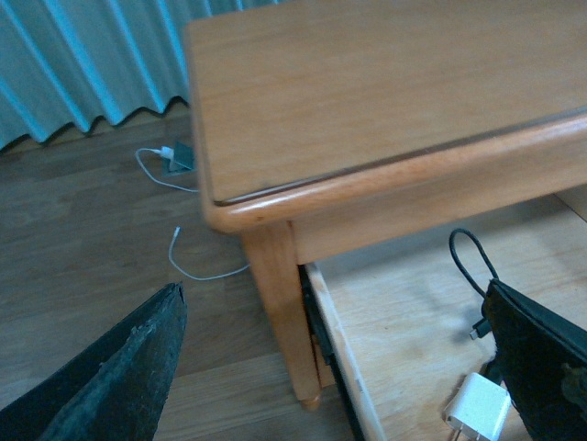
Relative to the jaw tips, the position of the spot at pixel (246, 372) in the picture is lower.
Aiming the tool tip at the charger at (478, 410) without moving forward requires 14.4 centimeters to the right and 21.1 centimeters down.
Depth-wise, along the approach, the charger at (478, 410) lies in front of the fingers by 10.5 centimeters.
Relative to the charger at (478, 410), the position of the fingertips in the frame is higher.
